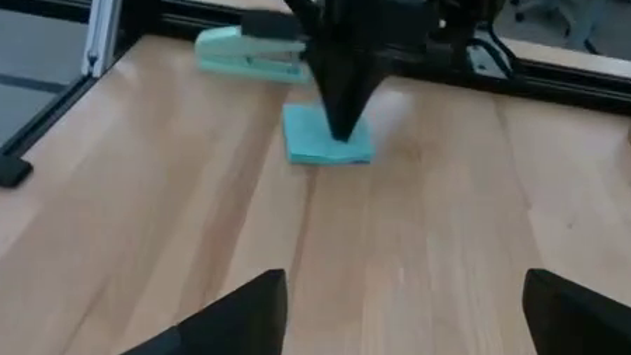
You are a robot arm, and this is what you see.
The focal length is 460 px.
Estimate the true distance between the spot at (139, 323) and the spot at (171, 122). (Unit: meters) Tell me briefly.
Roughly 0.209 m.

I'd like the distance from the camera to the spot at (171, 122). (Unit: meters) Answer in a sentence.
I'd estimate 0.430 m.

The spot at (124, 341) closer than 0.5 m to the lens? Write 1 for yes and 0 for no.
1

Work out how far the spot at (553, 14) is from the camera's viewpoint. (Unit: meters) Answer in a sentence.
The spot at (553, 14) sits about 3.139 m away.

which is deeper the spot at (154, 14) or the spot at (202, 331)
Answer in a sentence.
The farther one is the spot at (154, 14).

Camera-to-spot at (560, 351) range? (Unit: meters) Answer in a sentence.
That's 0.083 m.

